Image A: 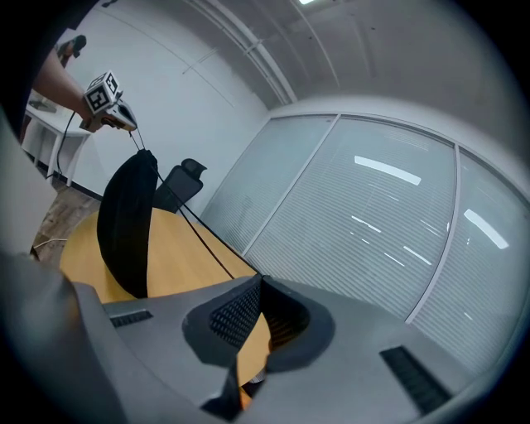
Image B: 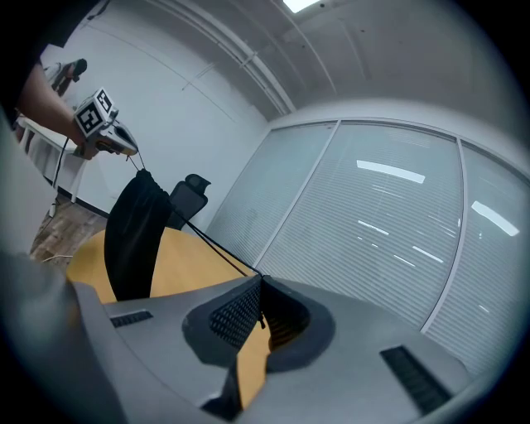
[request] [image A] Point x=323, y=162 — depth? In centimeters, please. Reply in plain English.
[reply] Point x=323, y=162 has a depth from the camera of 89.0cm.
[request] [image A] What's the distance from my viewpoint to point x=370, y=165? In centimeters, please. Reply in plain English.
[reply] The picture puts point x=370, y=165 at a depth of 66.1cm.
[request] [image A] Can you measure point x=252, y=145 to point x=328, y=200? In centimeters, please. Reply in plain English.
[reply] A straight line from point x=252, y=145 to point x=328, y=200 would be 135.6cm long.
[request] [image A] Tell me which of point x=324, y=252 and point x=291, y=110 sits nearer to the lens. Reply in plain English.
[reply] When point x=324, y=252 and point x=291, y=110 are compared by distance to the camera, the closer is point x=324, y=252.
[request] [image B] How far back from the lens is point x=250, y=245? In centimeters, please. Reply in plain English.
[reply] The distance from the camera to point x=250, y=245 is 105.8cm.
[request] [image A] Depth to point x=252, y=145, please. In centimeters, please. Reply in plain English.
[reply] The picture puts point x=252, y=145 at a depth of 161.7cm.
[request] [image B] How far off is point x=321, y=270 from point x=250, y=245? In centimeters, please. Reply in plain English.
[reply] The distance separating point x=250, y=245 and point x=321, y=270 is roughly 60.9cm.
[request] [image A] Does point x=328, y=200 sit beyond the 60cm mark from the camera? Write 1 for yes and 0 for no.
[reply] 1
